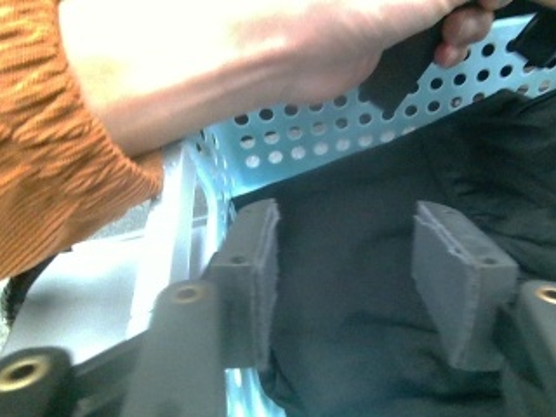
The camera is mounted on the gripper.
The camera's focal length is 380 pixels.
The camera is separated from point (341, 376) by 14.4 cm.
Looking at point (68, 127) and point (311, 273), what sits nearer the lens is point (68, 127).
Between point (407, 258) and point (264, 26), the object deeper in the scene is point (407, 258).
